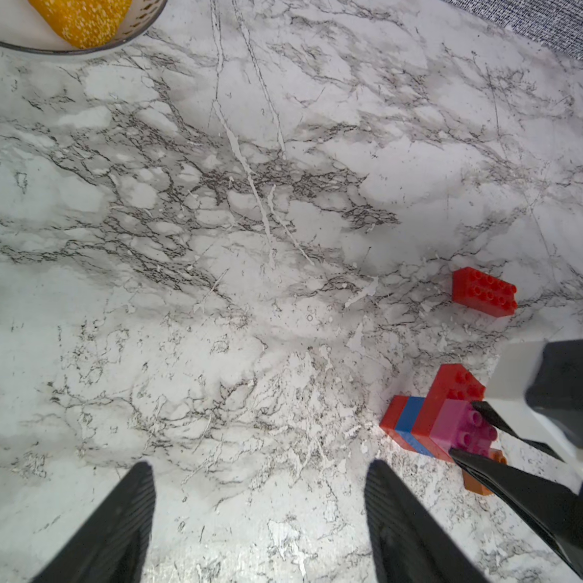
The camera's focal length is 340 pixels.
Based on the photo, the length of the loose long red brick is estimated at 68 mm.
